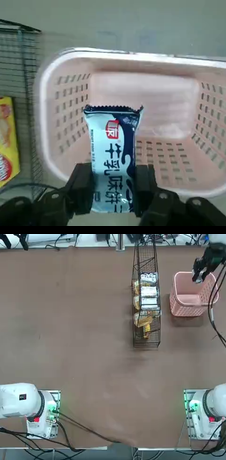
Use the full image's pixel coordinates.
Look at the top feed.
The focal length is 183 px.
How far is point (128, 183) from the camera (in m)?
0.13
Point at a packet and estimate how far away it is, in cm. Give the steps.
Location: (113, 160)
Edges: (110, 212), (113, 106)
Size in the image = √((113 − 110)² + (212 − 106)²) = 106 px
Actual size ≈ 7.4 cm
Distance = focal length × actual size / size in the image = 183 × 7.4 / 106 = 12.8 cm
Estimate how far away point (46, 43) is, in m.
0.39
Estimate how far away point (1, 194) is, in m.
0.49
